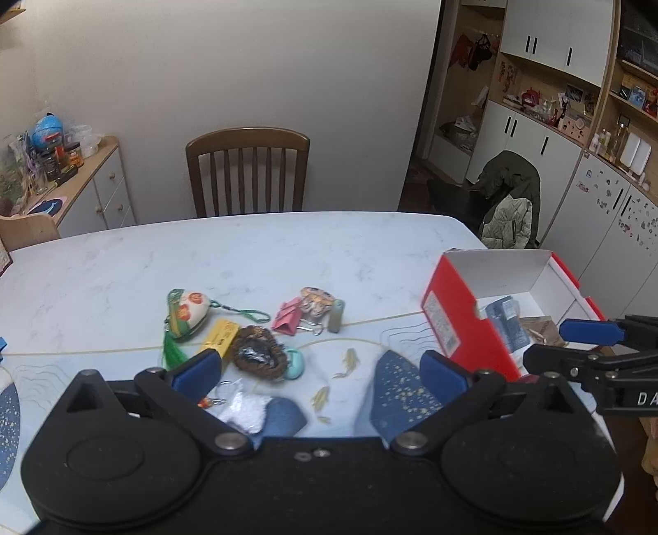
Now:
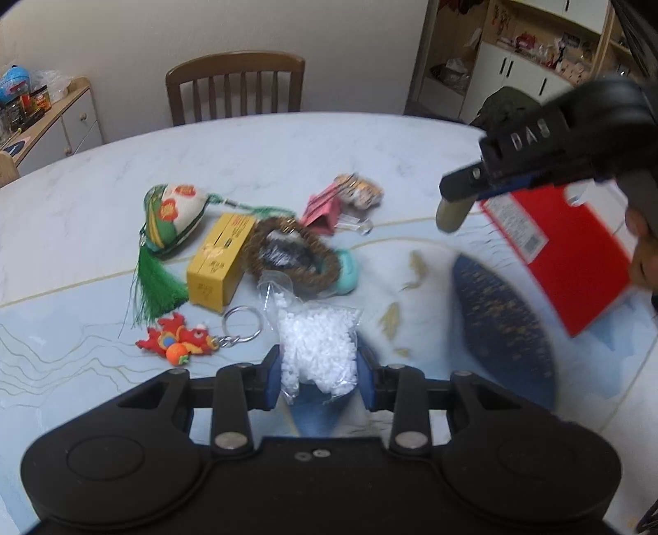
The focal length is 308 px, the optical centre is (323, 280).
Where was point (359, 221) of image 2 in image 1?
[314, 325]
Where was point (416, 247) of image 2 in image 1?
[353, 346]
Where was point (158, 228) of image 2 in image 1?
[177, 323]
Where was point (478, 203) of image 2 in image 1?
[419, 305]
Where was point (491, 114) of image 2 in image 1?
[489, 179]
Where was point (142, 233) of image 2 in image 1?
[166, 322]
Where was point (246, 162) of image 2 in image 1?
[241, 265]
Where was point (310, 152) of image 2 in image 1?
[291, 258]
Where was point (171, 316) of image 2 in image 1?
hidden
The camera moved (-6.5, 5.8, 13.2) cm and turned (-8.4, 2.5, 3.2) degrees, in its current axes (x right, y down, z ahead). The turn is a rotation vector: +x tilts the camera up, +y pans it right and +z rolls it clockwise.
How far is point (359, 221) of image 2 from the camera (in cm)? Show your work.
In image 1: (314, 325)
Lens distortion: small
With the camera's turn undone = (314, 325) rotated by (8.4, -2.5, -3.2) degrees = (302, 280)
Shift in y = 280 - 221 = 59 px
Pixels from centre = 280 - 280 = 0 px
Depth = (focal length * move down - pixels from centre * move ahead) / shift = (308 * 5.8 - 0 * 13.2) / 59 = (1786.4 - 0) / 59 = 1786.4 / 59 = 30.3 cm
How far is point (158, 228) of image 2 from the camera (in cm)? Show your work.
In image 1: (177, 323)
Lens distortion: too large to triangulate
Depth by eye: about 22.9 cm
